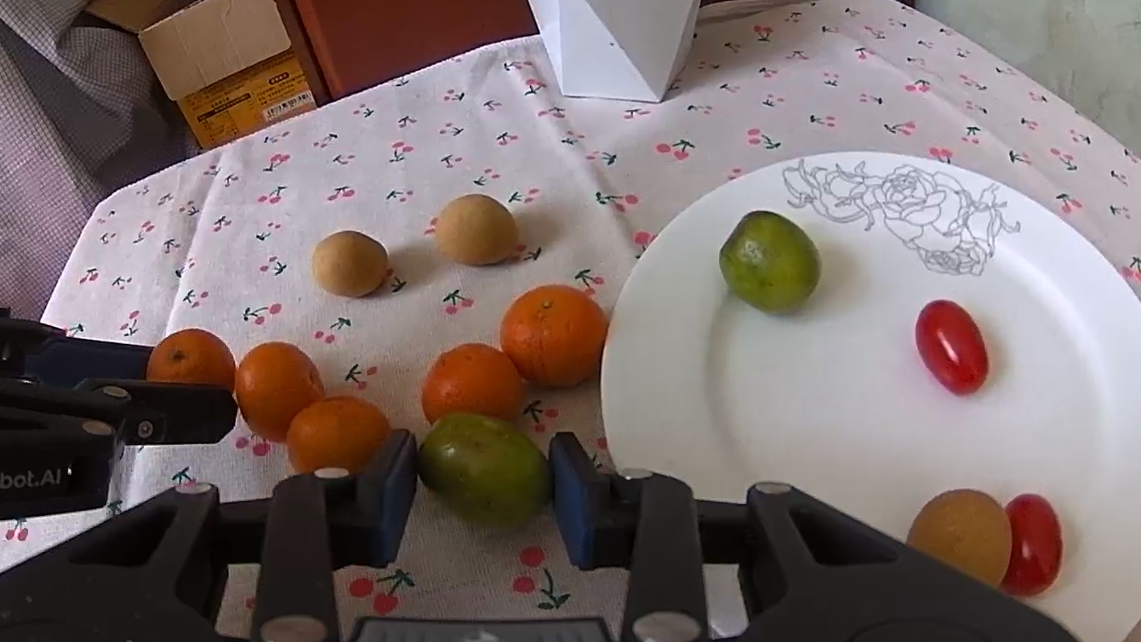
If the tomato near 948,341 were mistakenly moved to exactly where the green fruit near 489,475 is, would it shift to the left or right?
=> left
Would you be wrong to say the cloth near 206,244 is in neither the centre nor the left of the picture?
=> yes
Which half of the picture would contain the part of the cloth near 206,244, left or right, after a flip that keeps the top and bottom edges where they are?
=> right
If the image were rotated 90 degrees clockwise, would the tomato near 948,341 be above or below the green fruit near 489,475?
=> below
